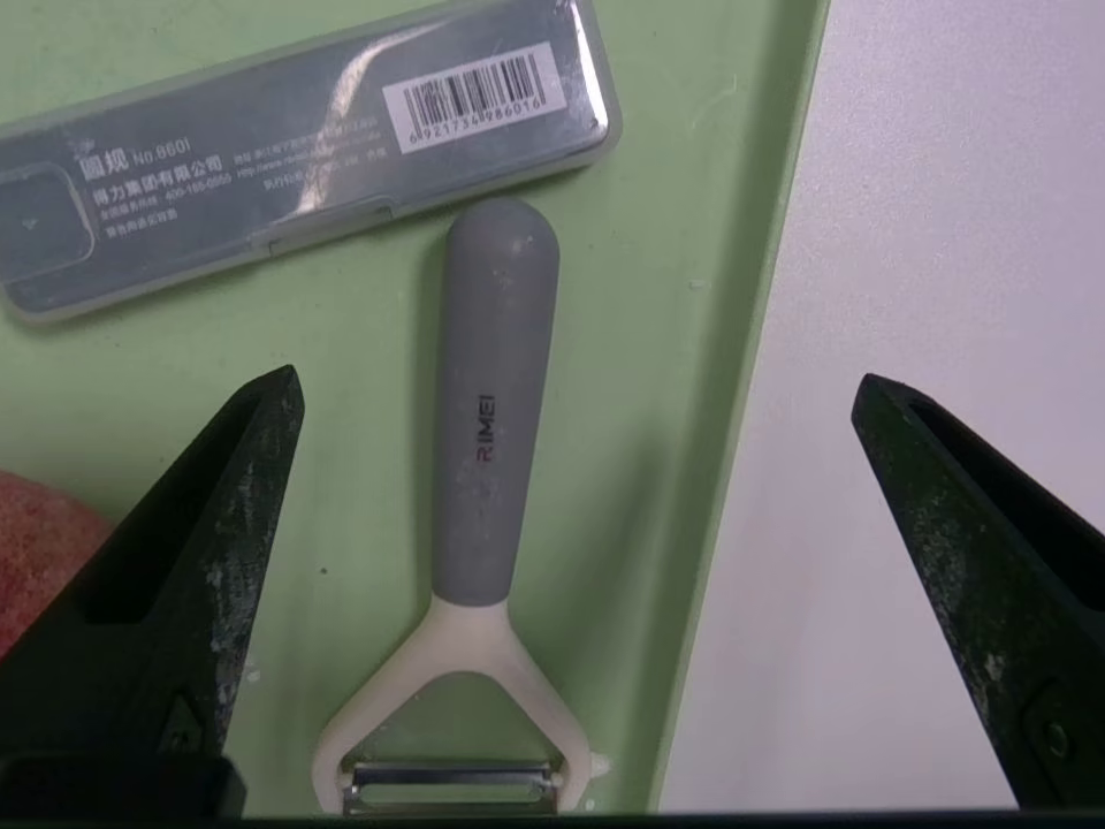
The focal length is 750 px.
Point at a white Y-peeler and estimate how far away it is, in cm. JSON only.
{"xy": [498, 291], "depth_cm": 14.4}
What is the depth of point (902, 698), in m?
0.20
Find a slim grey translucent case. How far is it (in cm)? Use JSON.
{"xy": [166, 182], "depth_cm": 14.1}
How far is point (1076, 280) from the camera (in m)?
0.18
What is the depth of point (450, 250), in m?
0.15
